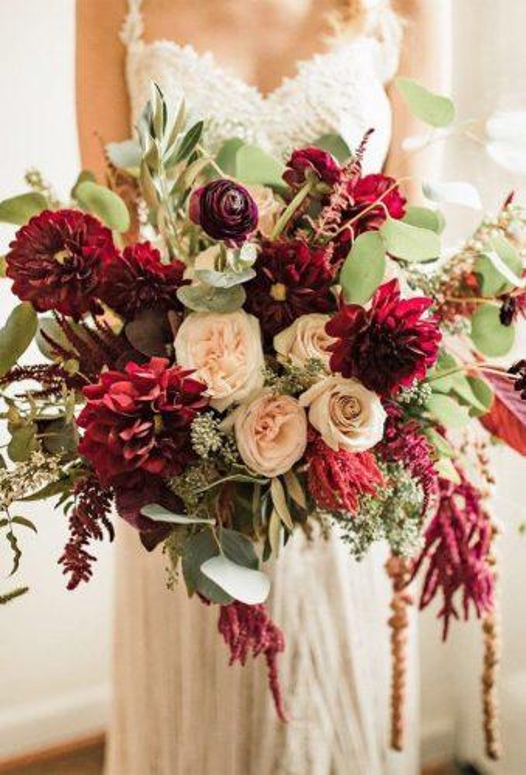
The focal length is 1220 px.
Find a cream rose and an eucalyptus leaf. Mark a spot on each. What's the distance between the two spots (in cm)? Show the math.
Cream rose: at (222, 354), depth ~ 97.0 cm
Eucalyptus leaf: at (171, 516), depth ~ 93.5 cm
Gap across the image ~ 13.2 cm
Depth gap = 97.0 - 93.5 = 3.5 cm
Distance = sqrt(gap across the image**2 + depth gap**2) = sqrt(13.2**2 + 3.5**2) = 13.7 cm
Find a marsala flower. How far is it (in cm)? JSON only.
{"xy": [140, 420], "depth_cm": 91.4}
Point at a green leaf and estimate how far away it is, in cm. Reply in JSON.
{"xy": [363, 268], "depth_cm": 96.5}
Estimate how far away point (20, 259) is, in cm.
99.5
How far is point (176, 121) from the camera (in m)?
1.030
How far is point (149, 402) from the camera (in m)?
0.920
